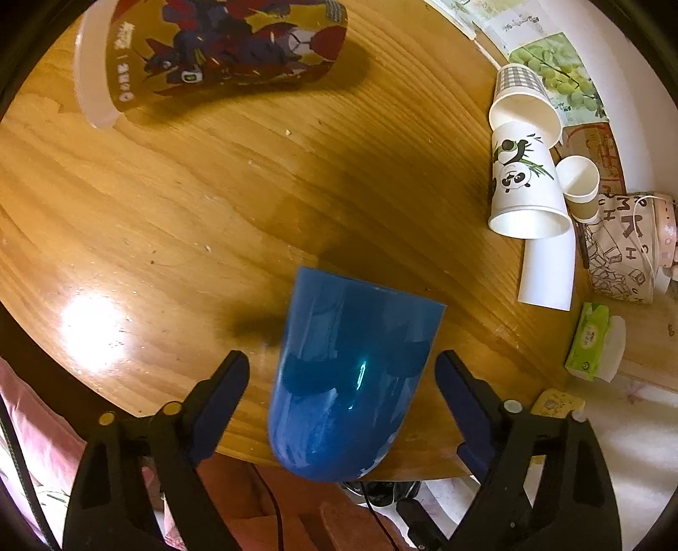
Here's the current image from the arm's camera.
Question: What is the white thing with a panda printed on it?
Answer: It is a cup, likely a paper one.

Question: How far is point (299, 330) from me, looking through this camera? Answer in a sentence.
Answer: That's 10.2 centimeters.

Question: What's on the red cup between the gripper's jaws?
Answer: The cup between the jaws is blue, not red, and it looks plain.

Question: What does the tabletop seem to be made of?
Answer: Wood, with a glossy finish

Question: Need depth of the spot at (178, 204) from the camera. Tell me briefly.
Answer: Somewhere near 10.9 centimeters.

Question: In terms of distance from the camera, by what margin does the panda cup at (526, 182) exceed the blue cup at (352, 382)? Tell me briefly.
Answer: Estimated 4.6 centimeters.

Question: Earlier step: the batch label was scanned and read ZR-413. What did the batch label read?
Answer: The batch label read ZR-413.

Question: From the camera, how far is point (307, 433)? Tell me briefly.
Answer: Close to 9.5 centimeters.

